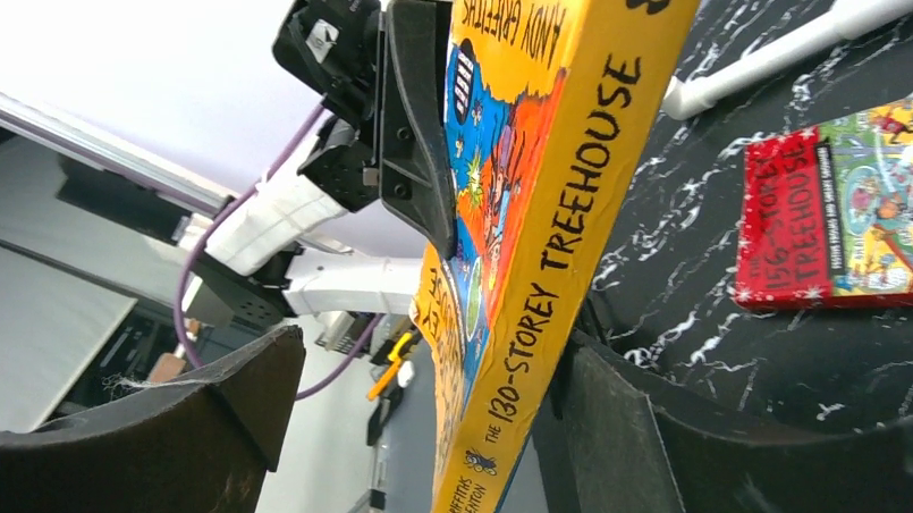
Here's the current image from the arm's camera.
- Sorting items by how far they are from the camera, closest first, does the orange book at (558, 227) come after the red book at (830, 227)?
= no
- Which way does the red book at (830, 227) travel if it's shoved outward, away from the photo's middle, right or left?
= right
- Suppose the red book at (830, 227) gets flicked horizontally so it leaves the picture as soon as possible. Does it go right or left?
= right
